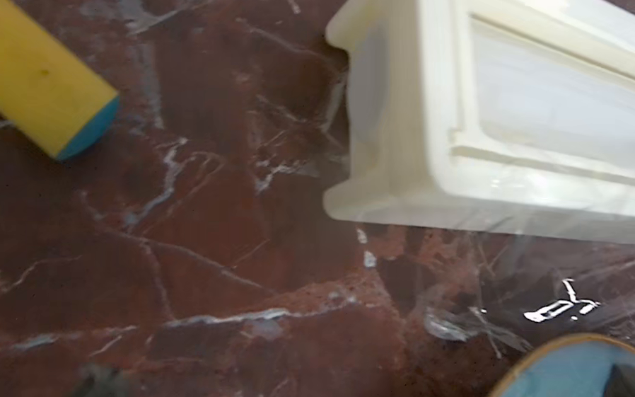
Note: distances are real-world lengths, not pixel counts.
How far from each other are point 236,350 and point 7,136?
98 mm

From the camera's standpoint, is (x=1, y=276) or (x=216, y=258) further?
(x=216, y=258)

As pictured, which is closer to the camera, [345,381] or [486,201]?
[486,201]

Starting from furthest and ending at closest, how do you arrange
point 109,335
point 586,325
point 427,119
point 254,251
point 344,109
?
1. point 586,325
2. point 344,109
3. point 254,251
4. point 109,335
5. point 427,119

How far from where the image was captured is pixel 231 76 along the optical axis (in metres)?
0.19

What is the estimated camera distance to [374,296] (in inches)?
8.05

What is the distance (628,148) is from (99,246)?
0.20 m

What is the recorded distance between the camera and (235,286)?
180mm

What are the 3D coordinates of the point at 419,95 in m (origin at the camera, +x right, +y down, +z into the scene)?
(0.030, -0.028, 0.135)

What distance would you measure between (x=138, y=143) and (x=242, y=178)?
3.8 cm

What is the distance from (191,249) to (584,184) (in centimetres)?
13.9

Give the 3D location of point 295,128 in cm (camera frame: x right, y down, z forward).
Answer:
(-0.8, -2.8, 20.0)

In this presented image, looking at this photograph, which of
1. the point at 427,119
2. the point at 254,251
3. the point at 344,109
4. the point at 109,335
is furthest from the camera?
the point at 344,109

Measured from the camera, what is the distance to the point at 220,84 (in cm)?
18.8

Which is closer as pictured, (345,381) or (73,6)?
(73,6)

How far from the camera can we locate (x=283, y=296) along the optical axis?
18.7cm

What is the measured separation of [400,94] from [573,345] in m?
0.14

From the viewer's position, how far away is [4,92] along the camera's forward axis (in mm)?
137

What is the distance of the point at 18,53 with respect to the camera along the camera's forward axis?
13.6 cm

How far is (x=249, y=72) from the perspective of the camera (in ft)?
0.64

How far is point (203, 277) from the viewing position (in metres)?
0.17

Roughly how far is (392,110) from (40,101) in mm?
101

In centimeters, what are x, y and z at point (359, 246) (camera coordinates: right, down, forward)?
(1.9, 1.8, 20.5)
